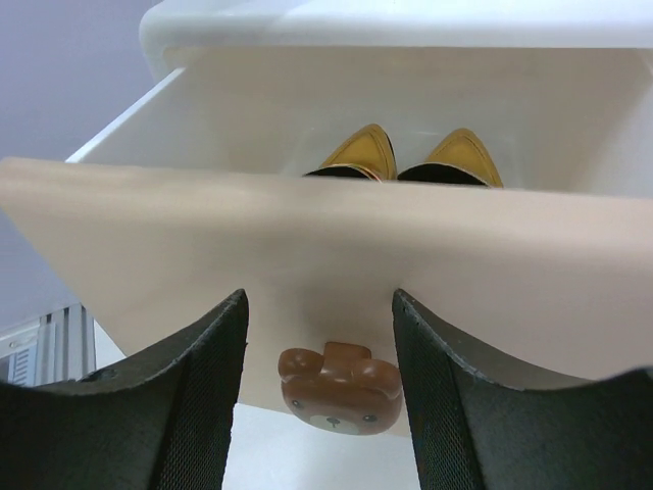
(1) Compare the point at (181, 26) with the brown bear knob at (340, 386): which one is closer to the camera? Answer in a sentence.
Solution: The brown bear knob at (340, 386) is closer to the camera.
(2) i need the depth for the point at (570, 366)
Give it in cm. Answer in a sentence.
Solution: It's roughly 15.3 cm from the lens.
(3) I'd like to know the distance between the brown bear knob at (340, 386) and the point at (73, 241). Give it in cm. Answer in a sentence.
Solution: I get 13.4 cm.
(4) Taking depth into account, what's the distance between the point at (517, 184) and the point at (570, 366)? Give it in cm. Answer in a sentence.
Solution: The distance is about 24.0 cm.
